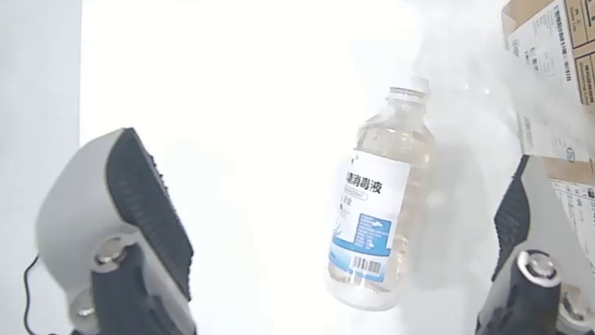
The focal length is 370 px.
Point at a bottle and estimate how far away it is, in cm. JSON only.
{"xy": [380, 210], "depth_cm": 26.5}
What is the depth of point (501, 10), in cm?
32.0
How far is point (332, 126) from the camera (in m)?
0.338
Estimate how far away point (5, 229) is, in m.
1.025
